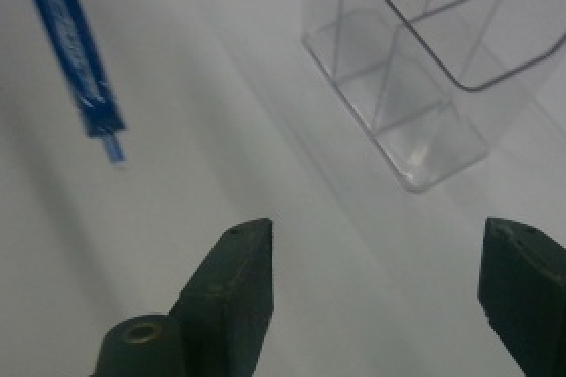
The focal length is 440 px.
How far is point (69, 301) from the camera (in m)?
0.205
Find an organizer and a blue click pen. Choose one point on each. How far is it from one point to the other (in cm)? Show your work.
Organizer: at (432, 77), depth ≈ 16.8 cm
Blue click pen: at (61, 19), depth ≈ 12.6 cm
Difference in the image plane ≈ 11.6 cm
Depth difference = 16.8 − 12.6 = 4.2 cm
Distance = √(difference in the image plane² + depth difference²) = √(11.6² + 4.2²) = 12.3 cm
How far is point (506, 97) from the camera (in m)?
0.183
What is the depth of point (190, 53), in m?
0.264
